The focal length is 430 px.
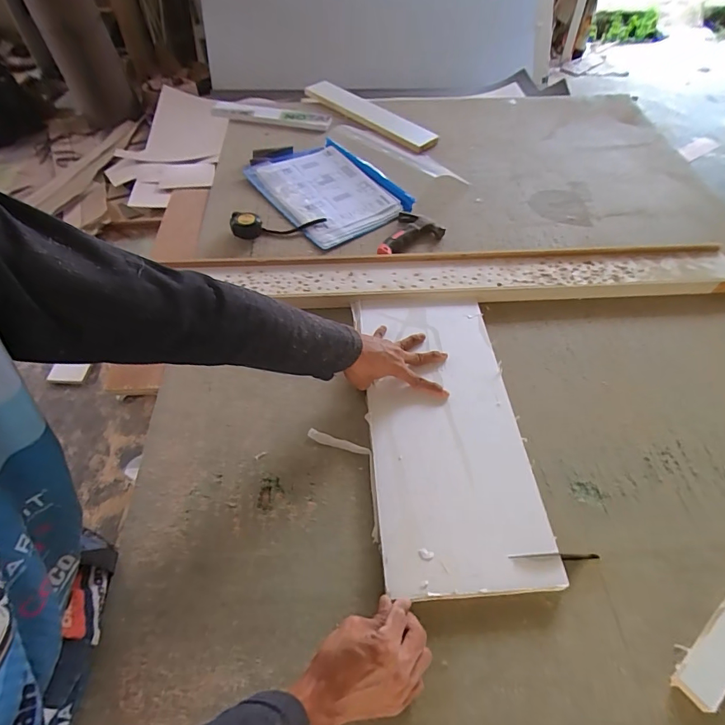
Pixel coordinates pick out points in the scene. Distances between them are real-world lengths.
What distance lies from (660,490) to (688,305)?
1.275 feet

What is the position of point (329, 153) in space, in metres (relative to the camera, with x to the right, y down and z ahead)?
(-0.082, -0.524, 1.079)

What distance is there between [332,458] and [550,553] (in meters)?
0.303

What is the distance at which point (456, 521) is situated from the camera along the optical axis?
0.546 m

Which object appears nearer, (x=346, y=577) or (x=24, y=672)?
(x=24, y=672)

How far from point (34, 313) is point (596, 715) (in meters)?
0.636

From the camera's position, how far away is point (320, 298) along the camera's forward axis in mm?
789

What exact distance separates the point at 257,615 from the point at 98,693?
0.556 feet

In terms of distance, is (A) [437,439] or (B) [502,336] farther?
(B) [502,336]

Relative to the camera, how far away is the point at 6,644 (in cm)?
28.9

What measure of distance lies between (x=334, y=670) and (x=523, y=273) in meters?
0.705

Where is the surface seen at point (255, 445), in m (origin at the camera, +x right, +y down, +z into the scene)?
(-0.155, 0.119, 0.622)

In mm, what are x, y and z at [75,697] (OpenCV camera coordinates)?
(-283, 330, 424)

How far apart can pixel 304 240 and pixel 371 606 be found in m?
0.689

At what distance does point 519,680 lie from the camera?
465mm

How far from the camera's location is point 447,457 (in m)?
0.601

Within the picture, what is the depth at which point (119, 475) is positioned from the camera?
4.546ft

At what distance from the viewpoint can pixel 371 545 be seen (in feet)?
1.780

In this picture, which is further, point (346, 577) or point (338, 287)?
point (338, 287)

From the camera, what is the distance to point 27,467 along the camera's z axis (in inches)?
13.49

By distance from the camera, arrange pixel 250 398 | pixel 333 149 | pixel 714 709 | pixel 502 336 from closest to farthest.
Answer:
pixel 714 709 → pixel 250 398 → pixel 502 336 → pixel 333 149

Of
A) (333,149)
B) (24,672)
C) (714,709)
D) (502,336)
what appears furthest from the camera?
(333,149)

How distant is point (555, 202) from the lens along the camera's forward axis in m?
0.958
